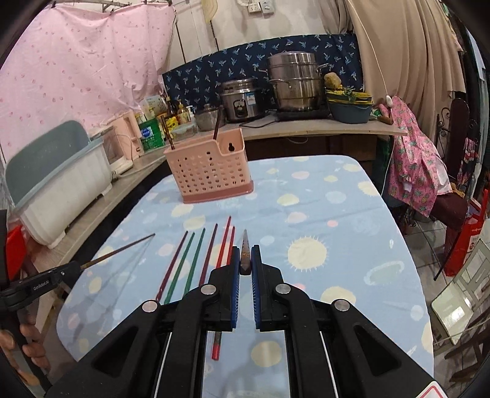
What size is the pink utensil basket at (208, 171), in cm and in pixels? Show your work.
True size ~ 16.1 cm
Edge pixels: (201, 136), (216, 199)
Size in the image = sqrt((216 - 201)**2 + (199 - 136)**2) = 65 px
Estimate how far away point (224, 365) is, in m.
0.162
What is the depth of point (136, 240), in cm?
39.1
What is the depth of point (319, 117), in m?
0.852
